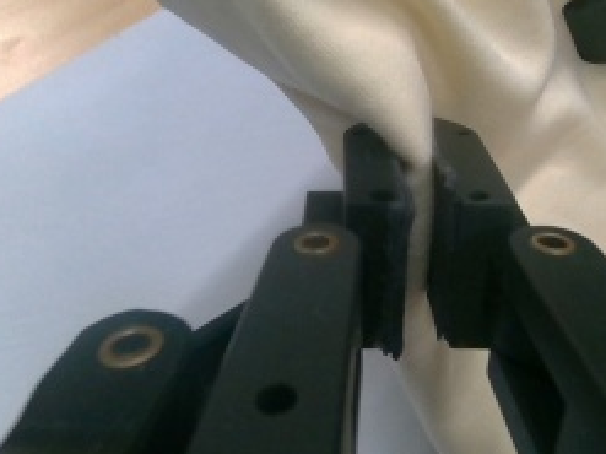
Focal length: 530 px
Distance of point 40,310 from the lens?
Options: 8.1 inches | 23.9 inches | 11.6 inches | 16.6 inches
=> 8.1 inches
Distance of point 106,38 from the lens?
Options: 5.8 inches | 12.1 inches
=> 12.1 inches
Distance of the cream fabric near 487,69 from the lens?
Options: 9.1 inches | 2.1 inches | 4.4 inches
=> 4.4 inches
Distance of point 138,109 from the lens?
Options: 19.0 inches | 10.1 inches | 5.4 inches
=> 10.1 inches
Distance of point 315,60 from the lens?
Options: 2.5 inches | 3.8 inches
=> 3.8 inches
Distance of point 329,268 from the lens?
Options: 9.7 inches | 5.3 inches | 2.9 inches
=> 2.9 inches
